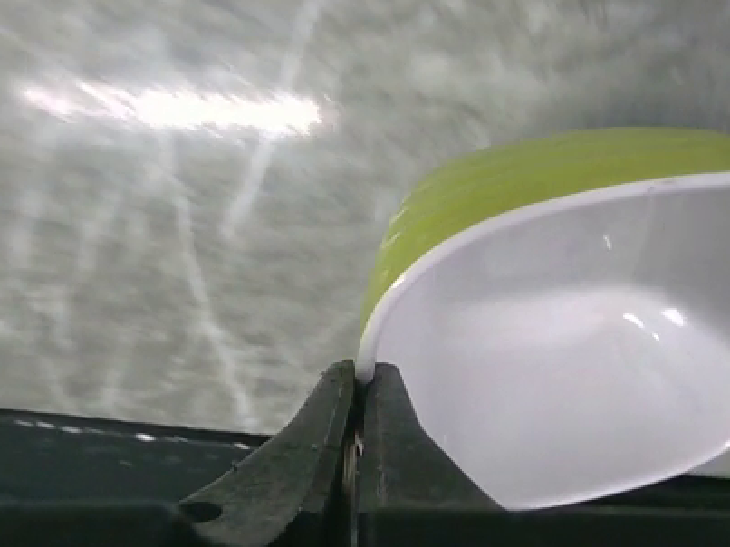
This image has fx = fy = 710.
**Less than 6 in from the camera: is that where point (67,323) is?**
no

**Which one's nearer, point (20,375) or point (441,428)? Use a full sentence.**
Looking at point (20,375) and point (441,428), the camera sits closer to point (441,428).

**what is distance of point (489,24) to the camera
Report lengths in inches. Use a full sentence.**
Seen from the camera, point (489,24) lies at a depth of 9.6 in.

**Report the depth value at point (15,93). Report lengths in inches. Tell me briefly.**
Point (15,93) is at a depth of 11.0 in.

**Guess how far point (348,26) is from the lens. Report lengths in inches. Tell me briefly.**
The camera's distance to point (348,26) comes out to 9.9 in.

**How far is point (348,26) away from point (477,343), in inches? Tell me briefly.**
The distance of point (348,26) from point (477,343) is about 5.1 in.

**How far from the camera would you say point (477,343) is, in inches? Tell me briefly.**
Point (477,343) lies at roughly 7.1 in from the camera.

